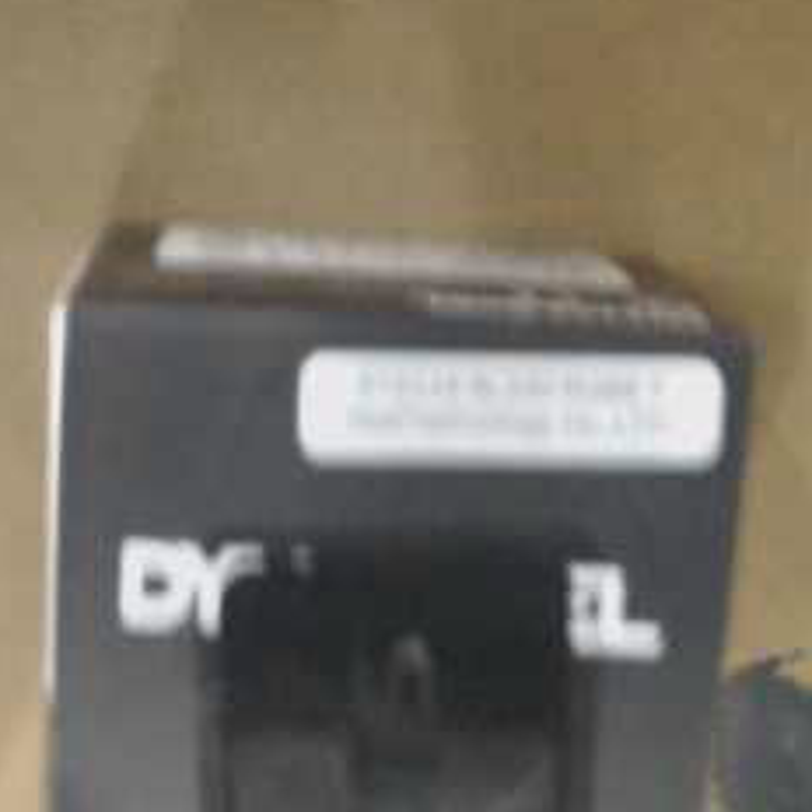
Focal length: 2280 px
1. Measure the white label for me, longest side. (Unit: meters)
around 0.03 m
